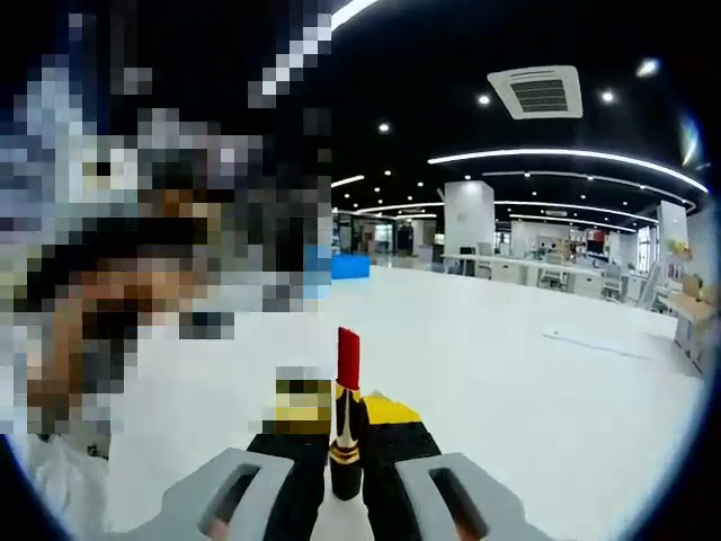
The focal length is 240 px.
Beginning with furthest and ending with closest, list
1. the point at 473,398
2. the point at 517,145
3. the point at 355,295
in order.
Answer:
the point at 517,145
the point at 355,295
the point at 473,398

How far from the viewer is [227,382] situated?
8.92 inches

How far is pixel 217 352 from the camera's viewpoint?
295mm

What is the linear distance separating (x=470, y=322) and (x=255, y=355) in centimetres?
38.6

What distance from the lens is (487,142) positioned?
3034 millimetres

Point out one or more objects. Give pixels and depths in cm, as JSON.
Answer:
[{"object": "lipstick", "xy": [346, 423], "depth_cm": 8.5}]

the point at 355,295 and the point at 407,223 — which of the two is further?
the point at 407,223

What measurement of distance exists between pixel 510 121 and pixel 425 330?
3.727m

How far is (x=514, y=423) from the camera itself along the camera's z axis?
5.82 inches

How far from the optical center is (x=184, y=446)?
4.78 inches

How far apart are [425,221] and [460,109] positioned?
3.445m

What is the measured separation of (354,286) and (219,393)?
606 millimetres

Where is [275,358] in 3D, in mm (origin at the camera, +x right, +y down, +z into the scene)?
(-97, 100, 293)

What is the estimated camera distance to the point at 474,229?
5058 millimetres

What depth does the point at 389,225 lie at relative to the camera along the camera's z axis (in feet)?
18.214

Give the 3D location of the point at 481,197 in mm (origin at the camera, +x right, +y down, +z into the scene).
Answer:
(3250, -2091, 4892)

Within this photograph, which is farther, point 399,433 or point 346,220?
point 346,220

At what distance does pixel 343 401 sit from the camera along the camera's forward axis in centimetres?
8.5
